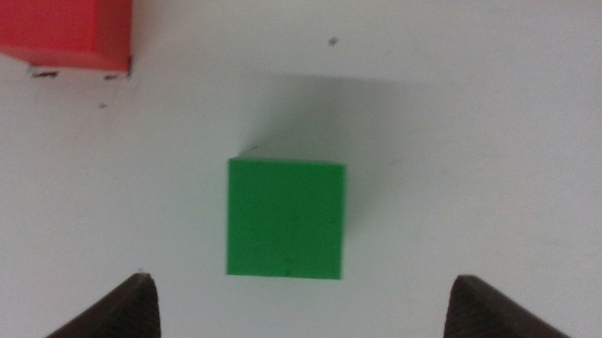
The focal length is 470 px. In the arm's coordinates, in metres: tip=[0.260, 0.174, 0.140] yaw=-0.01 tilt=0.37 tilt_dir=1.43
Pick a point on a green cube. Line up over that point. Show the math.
Green cube: pixel (287, 218)
Where the gripper would land: (279, 271)
Offset right in the image ≈ 0.003 m
Offset up in the image ≈ 0.022 m
Image right, in the arm's axes = (cos(yaw), sin(yaw)) = (cos(-0.01), sin(-0.01)) = (1.000, -0.010)
Image up, in the arm's axes = (-sin(yaw), cos(yaw)) = (0.010, 1.000)
Move = offset right × image right + offset up × image up = 0.003 × (1.000, -0.010) + 0.022 × (0.010, 1.000) = (0.003, 0.022) m
New position = tip + move = (0.260, 0.174) + (0.003, 0.022) = (0.263, 0.196) m
Length of the move = √(0.003² + 0.022²) = 0.022 m
Lined up before moving (within 0.02 m)? 0.022 ≥ 0.02, so no
